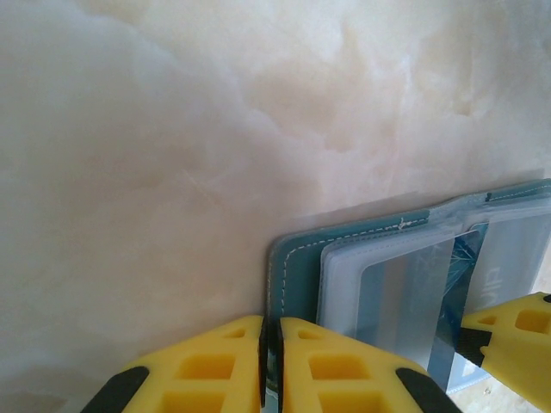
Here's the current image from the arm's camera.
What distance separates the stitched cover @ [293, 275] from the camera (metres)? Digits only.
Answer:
0.090
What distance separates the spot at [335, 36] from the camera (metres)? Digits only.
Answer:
0.080
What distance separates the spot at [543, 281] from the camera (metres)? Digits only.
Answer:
0.210
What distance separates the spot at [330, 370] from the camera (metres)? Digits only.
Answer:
0.071
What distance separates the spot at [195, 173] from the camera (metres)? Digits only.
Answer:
0.073
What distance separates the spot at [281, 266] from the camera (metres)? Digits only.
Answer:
0.088
